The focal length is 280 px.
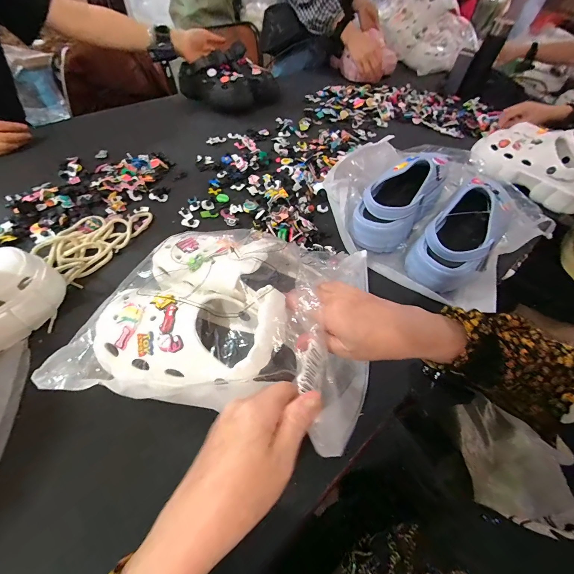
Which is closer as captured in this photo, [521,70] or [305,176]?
[305,176]

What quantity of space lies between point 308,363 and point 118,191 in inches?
20.36

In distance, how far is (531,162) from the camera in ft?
2.085

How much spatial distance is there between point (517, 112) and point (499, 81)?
18.8cm

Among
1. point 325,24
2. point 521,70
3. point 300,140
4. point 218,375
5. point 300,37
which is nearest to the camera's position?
point 218,375

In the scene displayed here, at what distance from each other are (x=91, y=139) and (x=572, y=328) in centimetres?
139.4

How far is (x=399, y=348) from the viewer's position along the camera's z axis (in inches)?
10.58

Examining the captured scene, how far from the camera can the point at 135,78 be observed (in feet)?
3.864

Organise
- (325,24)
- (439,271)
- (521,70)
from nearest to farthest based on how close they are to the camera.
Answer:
(439,271)
(325,24)
(521,70)

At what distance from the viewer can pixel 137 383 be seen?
30.4 centimetres

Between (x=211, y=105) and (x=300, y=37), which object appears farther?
(x=300, y=37)

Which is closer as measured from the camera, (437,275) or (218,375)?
(218,375)

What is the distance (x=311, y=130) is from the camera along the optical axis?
79.3 cm

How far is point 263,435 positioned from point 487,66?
1.393 metres

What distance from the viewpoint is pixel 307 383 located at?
0.228 m

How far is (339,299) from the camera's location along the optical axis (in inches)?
11.29

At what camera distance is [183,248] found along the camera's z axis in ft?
1.230

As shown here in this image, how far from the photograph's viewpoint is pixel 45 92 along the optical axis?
1.882 metres

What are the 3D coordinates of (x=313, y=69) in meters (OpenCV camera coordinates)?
(0.107, -0.882, 1.132)

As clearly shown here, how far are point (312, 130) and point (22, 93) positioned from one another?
2.233m

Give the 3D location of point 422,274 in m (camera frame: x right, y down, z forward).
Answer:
(0.214, -0.020, 0.441)

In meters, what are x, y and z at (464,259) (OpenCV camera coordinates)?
(0.265, -0.041, 0.419)

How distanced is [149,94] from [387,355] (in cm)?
151.7
